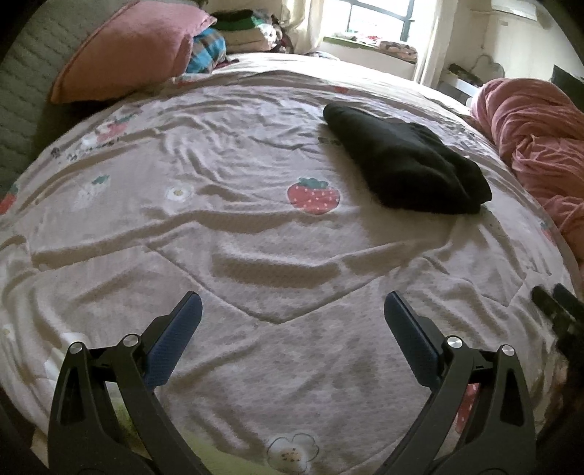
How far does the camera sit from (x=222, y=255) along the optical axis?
0.563ft

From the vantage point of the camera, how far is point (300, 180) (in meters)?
0.256

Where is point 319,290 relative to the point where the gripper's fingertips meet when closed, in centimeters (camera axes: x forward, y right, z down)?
(2.7, 2.0, 0.6)

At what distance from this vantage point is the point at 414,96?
82.2 cm

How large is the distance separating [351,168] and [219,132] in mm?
216

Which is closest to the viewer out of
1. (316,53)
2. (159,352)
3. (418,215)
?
(159,352)

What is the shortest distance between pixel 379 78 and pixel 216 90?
100.2cm

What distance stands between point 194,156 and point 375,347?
0.299 metres

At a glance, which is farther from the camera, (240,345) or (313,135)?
(313,135)

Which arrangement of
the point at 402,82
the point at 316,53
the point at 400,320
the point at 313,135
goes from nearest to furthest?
the point at 400,320 → the point at 313,135 → the point at 402,82 → the point at 316,53

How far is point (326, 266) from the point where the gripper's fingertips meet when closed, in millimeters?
48

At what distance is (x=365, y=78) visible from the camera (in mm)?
904

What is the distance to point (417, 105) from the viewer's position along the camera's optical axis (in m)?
0.679

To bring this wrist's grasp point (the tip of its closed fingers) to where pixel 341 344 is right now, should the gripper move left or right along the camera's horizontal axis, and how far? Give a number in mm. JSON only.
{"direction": "right", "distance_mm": 33}

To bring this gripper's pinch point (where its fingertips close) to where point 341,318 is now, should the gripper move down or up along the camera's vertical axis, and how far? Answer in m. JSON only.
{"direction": "down", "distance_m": 0.024}

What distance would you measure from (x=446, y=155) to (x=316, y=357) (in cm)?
31.2

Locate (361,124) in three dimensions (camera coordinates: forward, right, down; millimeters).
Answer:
(279, 99, -151)

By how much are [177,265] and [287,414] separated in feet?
0.434

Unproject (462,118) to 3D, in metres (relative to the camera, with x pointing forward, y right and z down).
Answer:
(0.766, 0.846, -0.563)

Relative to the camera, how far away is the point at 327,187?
0.249 metres

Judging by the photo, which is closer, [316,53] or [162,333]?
[162,333]

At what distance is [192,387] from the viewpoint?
0.328 feet

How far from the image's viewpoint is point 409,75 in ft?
6.845

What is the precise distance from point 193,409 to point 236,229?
0.479 feet

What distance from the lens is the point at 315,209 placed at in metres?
0.217

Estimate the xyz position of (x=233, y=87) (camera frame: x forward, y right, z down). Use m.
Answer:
(0.486, -0.150, -0.377)

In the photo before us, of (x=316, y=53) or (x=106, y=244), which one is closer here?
(x=106, y=244)
